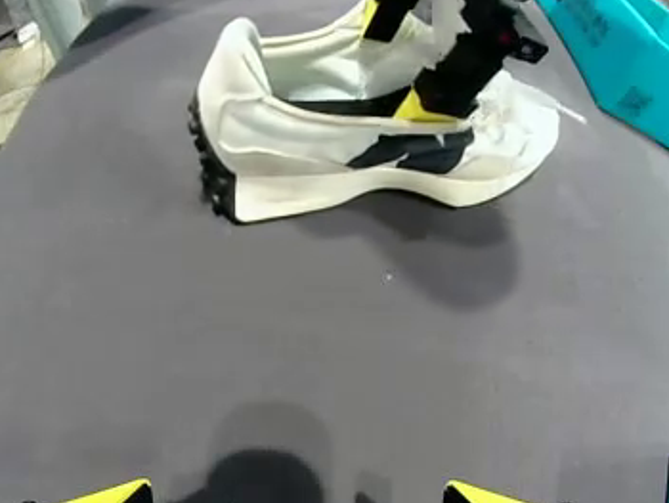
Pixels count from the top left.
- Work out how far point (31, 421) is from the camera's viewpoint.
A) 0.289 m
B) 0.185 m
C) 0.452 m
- B) 0.185 m
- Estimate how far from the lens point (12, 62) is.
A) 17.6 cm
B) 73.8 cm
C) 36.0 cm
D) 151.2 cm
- D) 151.2 cm
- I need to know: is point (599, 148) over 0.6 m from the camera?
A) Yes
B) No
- B) No
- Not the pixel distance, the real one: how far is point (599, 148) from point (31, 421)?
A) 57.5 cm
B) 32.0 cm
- A) 57.5 cm
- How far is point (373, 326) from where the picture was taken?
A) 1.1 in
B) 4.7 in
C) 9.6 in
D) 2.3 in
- C) 9.6 in
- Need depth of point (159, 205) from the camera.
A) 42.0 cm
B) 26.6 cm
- B) 26.6 cm
